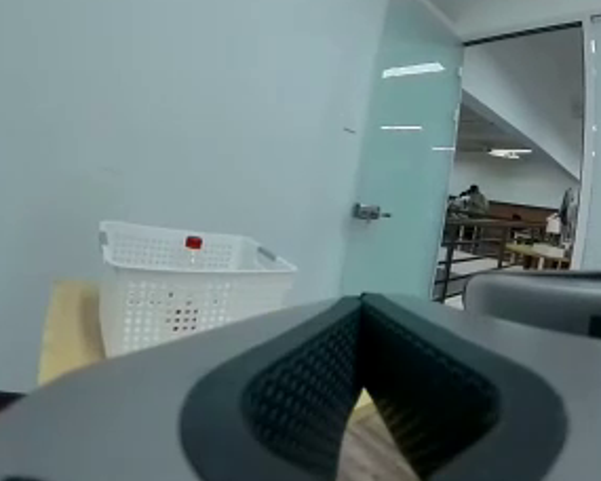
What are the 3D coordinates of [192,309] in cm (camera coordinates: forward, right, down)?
(56.9, -18.4, 12.1)

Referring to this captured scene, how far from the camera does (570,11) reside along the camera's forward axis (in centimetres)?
121.8

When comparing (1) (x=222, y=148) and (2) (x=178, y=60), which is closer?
(2) (x=178, y=60)

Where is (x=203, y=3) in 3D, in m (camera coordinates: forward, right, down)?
(1.009, -0.424, -0.886)

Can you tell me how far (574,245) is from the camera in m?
1.462

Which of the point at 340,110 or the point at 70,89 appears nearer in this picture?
the point at 70,89

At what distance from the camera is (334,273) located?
5.885 feet

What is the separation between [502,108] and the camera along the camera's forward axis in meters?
2.774

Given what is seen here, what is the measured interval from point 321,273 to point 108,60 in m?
1.363

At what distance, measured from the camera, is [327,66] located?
1401 mm

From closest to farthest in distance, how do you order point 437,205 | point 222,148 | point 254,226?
1. point 222,148
2. point 254,226
3. point 437,205

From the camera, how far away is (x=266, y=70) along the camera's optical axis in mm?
1248

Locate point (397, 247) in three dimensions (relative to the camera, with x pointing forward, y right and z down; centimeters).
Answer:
(197.7, 60.1, 6.3)

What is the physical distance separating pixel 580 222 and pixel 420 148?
108.0 centimetres

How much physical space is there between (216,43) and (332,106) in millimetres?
649

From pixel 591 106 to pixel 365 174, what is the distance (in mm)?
1423

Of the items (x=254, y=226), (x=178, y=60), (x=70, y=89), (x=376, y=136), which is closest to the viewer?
(x=70, y=89)

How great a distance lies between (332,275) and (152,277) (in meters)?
1.346

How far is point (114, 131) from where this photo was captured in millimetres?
1025

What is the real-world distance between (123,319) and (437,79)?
212.4 cm

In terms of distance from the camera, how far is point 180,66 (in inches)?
41.82

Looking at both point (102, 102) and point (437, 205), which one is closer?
point (102, 102)

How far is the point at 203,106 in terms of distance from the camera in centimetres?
116.4
